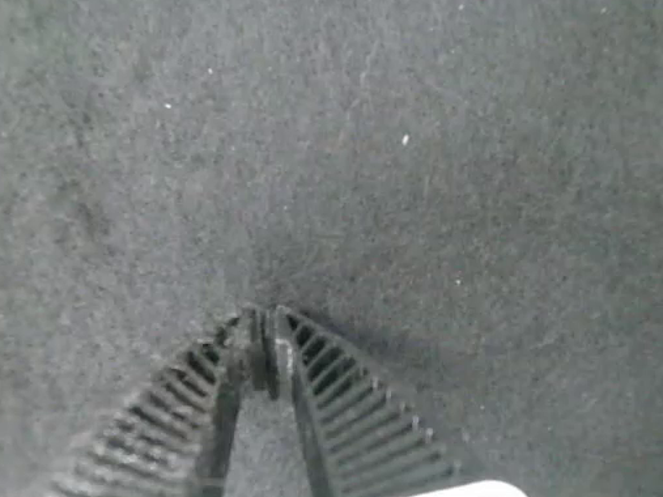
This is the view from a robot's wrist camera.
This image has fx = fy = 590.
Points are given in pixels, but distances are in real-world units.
1. Now find how far point [662, 245] is from point [288, 331].
7.7 cm
2. Estimate how far from the lens point [360, 328] is.
12.5 cm
3. what depth is point [288, 331] at
11.4 cm
4. depth of point [662, 245]
12.2 cm
5. Estimate the distance from the camera to point [45, 215].
12.2 cm
